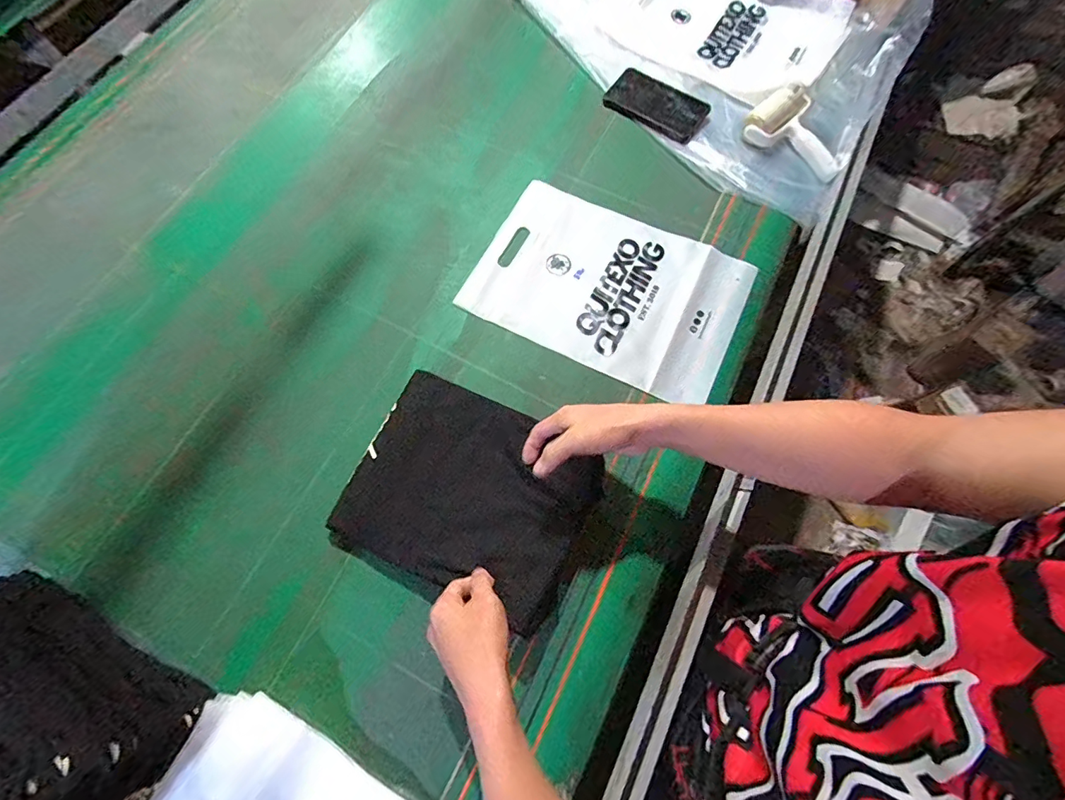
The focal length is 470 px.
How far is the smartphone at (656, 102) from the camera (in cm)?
76.0
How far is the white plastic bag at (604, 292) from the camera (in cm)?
66.2
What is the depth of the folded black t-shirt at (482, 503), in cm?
55.7
